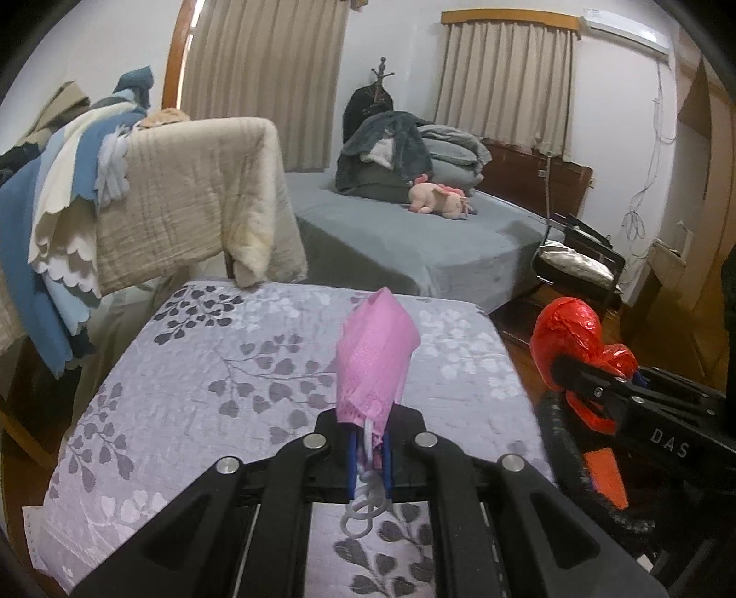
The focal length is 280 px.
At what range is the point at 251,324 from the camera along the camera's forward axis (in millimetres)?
392

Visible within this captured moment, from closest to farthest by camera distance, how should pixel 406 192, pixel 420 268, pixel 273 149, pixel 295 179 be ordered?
pixel 273 149 → pixel 420 268 → pixel 406 192 → pixel 295 179

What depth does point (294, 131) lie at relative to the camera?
212.5cm

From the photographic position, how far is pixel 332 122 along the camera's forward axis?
2292mm

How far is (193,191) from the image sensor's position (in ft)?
1.28

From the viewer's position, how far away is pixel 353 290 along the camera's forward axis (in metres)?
0.49

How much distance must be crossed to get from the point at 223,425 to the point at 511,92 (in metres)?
2.95

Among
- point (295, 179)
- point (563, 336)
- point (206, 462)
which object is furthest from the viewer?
point (295, 179)

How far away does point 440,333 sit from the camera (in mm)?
429

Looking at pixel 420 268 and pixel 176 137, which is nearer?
pixel 176 137

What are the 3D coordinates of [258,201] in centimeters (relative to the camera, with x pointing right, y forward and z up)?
(-18.8, 43.4, 19.4)

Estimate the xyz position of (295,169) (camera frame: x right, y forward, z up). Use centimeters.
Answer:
(-68.2, 235.7, 135.5)

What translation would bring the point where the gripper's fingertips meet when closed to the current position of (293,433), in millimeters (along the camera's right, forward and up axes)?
(-75, 131, -87)

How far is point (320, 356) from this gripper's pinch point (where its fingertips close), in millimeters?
238

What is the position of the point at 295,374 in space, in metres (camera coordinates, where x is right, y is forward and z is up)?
(-0.088, 0.329, -0.073)

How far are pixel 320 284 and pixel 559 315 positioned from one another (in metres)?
0.97

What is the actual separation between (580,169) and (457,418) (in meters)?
2.46

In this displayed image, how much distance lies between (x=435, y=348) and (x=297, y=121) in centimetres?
257.4

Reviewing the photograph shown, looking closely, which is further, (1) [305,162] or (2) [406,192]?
(1) [305,162]

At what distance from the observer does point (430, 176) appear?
4.341 ft

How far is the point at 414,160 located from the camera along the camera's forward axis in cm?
129.2

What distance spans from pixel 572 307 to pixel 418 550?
0.733ft

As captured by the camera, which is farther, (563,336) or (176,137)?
(176,137)

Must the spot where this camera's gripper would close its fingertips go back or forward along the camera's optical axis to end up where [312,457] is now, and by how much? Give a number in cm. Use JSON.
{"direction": "back", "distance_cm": 6.1}

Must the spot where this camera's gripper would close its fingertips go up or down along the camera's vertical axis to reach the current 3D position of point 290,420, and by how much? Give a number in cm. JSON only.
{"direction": "down", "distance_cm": 7.8}

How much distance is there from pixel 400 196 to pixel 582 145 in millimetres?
1802

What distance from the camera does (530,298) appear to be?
65.90 inches
